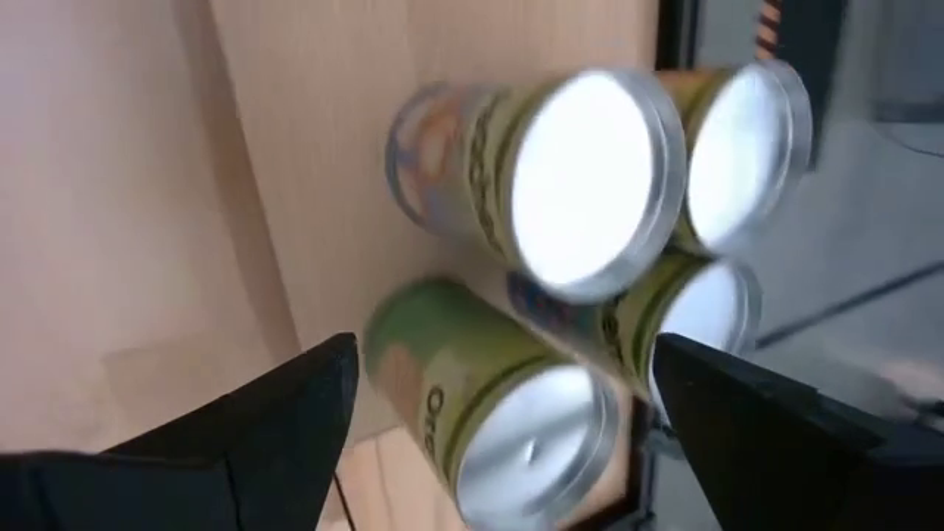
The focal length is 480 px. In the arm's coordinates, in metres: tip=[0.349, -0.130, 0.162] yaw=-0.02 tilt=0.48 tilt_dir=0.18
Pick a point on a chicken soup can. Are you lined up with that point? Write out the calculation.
Chicken soup can: pixel (509, 412)
Going straight down, the gripper lands at: (362, 241)
Offset right in the image ≈ 0.023 m
Offset up in the image ≈ -0.043 m
Image right, in the arm's axes = (cos(yaw), sin(yaw)) = (cos(-0.02), sin(-0.02)) = (1.000, -0.020)
Image up, in the arm's axes = (-sin(yaw), cos(yaw)) = (0.020, 1.000)
Move = offset right × image right + offset up × image up = 0.023 × (1.000, -0.020) + (-0.043) × (0.020, 1.000) = (0.022, -0.043) m
Target = tip + move = (0.349, -0.130) + (0.022, -0.043) = (0.371, -0.173) m
Length of the move = √(0.022² + (-0.043)²) = 0.048 m
Lined up (within 0.02 m)? 0.048 ≥ 0.02, so no
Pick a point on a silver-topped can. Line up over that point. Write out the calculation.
Silver-topped can: pixel (742, 105)
Going straight down, the gripper lands at: (362, 241)
Offset right in the image ≈ 0.119 m
Offset up in the image ≈ 0.059 m
Image right, in the arm's axes = (cos(yaw), sin(yaw)) = (cos(-0.02), sin(-0.02)) = (1.000, -0.020)
Image up, in the arm's axes = (-sin(yaw), cos(yaw)) = (0.020, 1.000)
Move = offset right × image right + offset up × image up = 0.119 × (1.000, -0.020) + 0.059 × (0.020, 1.000) = (0.120, 0.057) m
Target = tip + move = (0.349, -0.130) + (0.120, 0.057) = (0.469, -0.073) m
Length of the move = √(0.120² + 0.057²) = 0.133 m
Already lined up (within 0.02 m)? 0.133 ≥ 0.02, so no
